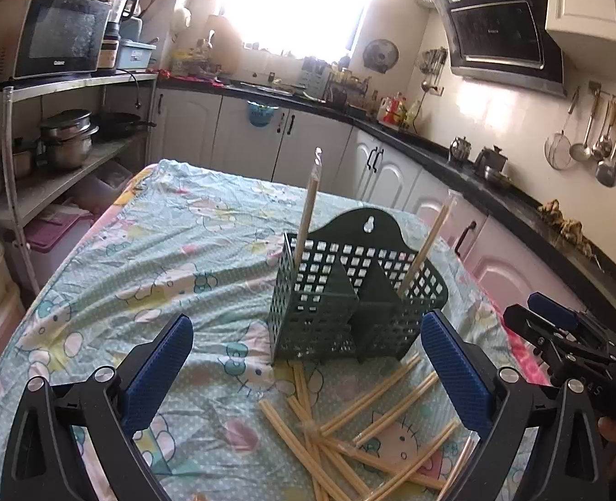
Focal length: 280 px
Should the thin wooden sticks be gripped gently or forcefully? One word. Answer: Gently
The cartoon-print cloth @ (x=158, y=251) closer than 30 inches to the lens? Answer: Yep.
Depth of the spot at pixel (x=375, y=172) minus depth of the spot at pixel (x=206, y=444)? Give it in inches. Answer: 46 inches.
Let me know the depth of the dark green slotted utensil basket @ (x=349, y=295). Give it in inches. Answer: 10 inches.
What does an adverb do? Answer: An adverb modifies a verb, an adjective or another adverb.
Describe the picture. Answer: In a kitchen, a dark green holder with two upright chopsticks stands on a cartoon-print cloth, with more chopsticks scattered in front of it and gripper jaws at the edges.
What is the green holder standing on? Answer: A cartoon-print cloth
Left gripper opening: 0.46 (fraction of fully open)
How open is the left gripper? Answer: 0.46 of fully open
